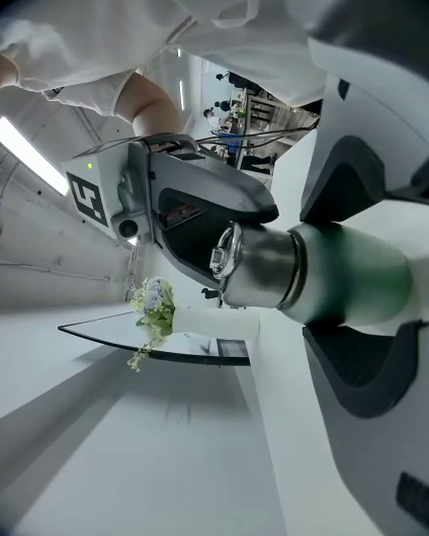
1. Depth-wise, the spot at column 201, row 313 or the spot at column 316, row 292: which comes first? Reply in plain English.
That would be the spot at column 316, row 292.
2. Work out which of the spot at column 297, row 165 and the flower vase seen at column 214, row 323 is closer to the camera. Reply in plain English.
The spot at column 297, row 165 is the nearer one.
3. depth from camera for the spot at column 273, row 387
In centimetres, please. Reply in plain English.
The spot at column 273, row 387 sits about 25.5 cm away.
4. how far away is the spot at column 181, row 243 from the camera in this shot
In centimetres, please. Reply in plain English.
Somewhere near 15.6 cm.
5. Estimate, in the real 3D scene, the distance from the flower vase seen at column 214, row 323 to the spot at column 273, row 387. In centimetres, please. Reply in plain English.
I get 21.9 cm.
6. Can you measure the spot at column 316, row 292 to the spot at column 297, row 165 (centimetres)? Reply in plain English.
I get 35.0 cm.
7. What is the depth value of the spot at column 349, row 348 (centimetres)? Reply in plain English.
The depth is 5.7 cm.
